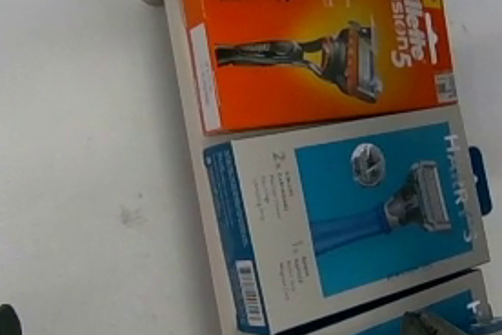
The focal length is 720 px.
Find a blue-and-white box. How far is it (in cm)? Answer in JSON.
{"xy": [339, 217], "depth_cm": 43.2}
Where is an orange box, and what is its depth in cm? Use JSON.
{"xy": [299, 40], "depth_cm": 43.5}
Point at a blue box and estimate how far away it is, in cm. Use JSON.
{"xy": [455, 299], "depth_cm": 47.9}
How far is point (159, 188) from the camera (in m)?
0.483
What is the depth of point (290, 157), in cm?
41.6
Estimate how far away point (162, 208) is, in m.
0.484
